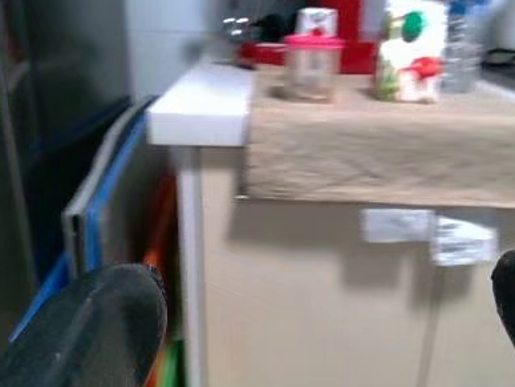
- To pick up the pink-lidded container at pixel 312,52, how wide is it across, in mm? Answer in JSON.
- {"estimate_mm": 55}
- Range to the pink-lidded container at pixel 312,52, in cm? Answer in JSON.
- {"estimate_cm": 55.5}
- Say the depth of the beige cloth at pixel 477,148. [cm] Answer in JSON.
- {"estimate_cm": 54.0}
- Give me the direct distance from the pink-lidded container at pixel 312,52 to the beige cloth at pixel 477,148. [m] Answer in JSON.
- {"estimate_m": 0.194}
